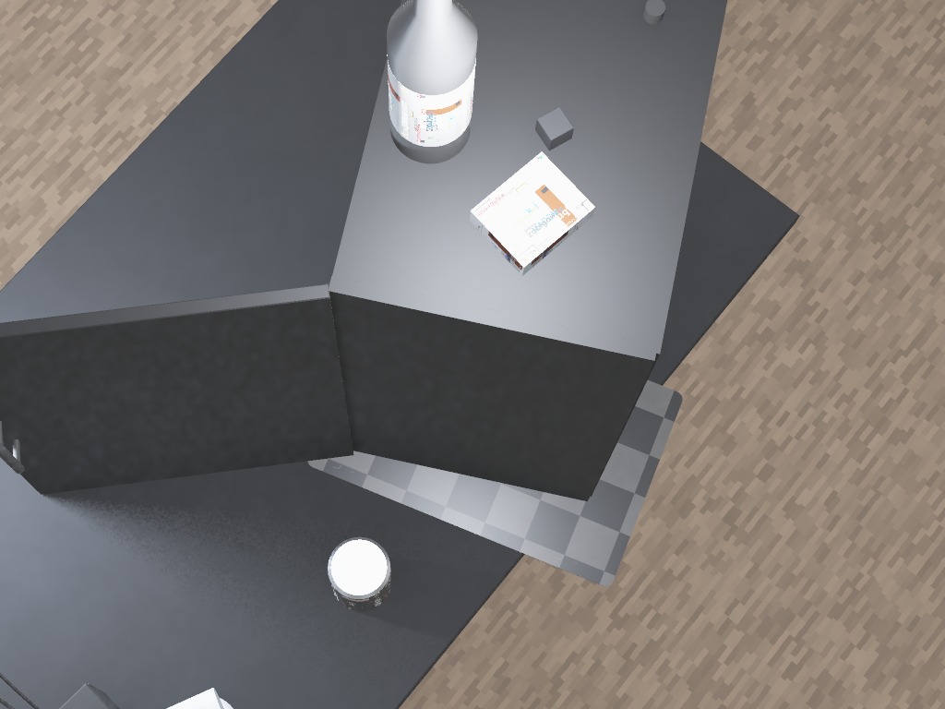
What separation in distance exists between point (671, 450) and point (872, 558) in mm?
407

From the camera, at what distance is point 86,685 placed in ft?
6.471

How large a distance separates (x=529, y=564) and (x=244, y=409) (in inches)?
50.05

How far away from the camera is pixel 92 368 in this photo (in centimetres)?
167.8

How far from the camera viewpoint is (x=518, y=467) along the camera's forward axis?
2.077m

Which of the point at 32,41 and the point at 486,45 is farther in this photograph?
the point at 32,41

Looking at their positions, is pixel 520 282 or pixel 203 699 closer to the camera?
pixel 520 282

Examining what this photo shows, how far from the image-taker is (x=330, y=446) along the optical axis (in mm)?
2116

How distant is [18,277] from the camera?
223.5 centimetres

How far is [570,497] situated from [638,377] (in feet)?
1.878

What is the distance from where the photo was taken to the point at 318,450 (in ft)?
6.974

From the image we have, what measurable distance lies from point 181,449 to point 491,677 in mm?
1153

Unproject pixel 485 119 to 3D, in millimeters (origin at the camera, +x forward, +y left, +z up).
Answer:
(1624, -13, 221)

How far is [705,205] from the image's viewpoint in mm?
2293

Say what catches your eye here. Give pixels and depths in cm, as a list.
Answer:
- cube [554, 128]: 159.6 cm
- cap [654, 11]: 164.3 cm

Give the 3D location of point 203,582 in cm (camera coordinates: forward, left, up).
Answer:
(213.1, 33.2, -28.2)

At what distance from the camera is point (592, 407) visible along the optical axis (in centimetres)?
175.4

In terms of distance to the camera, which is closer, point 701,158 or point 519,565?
point 701,158
